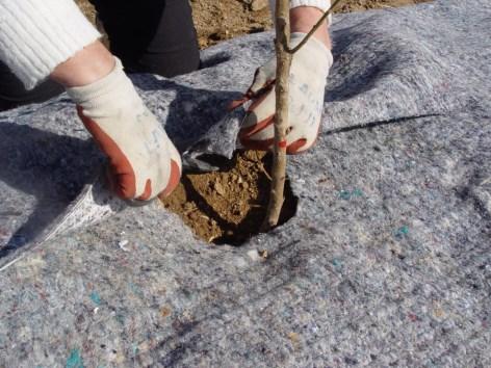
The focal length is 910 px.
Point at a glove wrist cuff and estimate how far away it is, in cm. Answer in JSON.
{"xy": [104, 89], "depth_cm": 109.4}
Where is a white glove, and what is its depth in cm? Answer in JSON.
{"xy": [128, 137], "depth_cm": 112.5}
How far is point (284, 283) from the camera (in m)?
1.131
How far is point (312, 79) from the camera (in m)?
1.210
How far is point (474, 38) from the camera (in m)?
1.555
